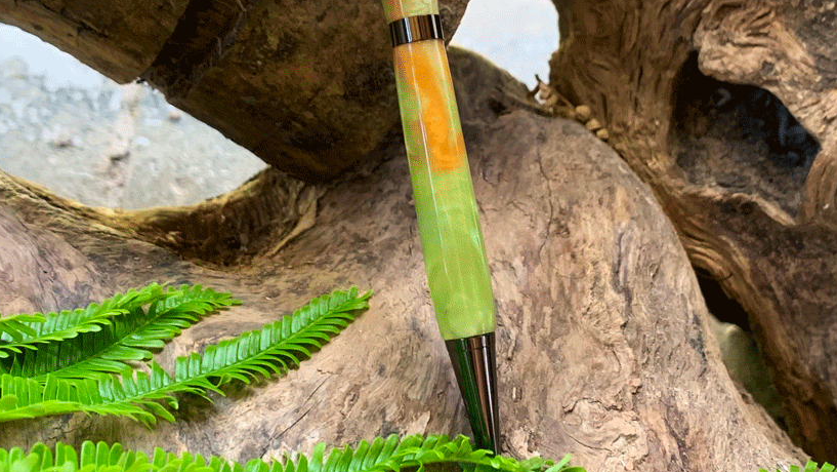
Question: Where along the depth axis is the chrome pen tip, counting from the camera (centimetres)? No need to be exact. Write numbers in words.
Answer: twenty centimetres

Question: What length does the chrome pen tip have (centimetres)? No need to be exact. Write numbers in words.
Answer: two centimetres

Question: Tell me the distance between the camera and the ballpoint pen. [centimetres] No need to be exact. Write numbers in words.
Answer: twenty-two centimetres

